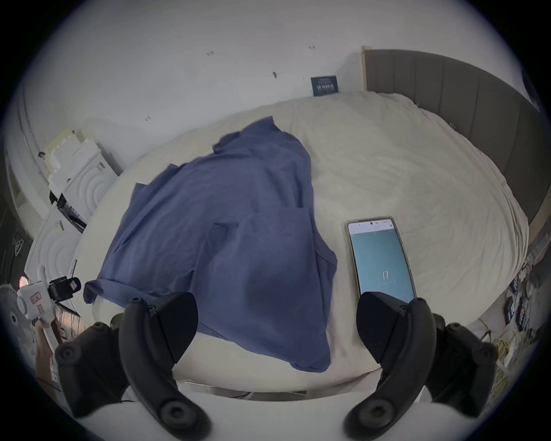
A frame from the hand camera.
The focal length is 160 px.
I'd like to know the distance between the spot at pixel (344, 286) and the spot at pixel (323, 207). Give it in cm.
12.2 centimetres
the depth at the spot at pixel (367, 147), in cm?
31.0 centimetres
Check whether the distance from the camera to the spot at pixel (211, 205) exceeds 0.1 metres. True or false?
true
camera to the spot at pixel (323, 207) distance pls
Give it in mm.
245 millimetres
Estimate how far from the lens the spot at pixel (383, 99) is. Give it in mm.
484 millimetres
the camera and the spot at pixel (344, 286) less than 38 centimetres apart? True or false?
true
